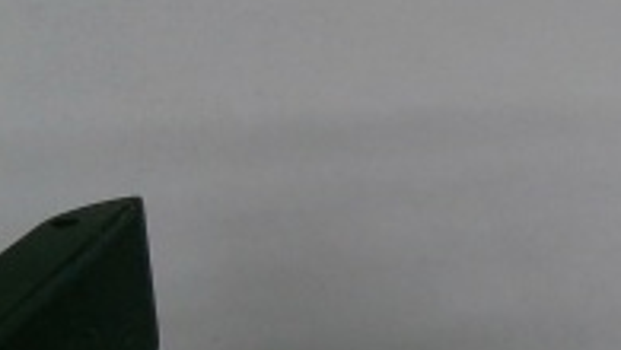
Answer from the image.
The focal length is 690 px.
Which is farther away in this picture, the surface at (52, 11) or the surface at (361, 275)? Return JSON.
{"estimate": "surface at (52, 11)"}
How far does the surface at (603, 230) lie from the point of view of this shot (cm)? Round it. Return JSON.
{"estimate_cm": 17}
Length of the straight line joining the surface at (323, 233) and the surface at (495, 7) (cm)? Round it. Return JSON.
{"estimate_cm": 9}
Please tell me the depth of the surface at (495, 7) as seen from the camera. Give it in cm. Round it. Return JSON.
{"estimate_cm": 20}
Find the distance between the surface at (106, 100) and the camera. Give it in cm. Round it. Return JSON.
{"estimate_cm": 18}
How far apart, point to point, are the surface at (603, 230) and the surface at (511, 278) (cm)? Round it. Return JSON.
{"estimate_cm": 3}
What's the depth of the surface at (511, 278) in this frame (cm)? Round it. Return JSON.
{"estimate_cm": 16}
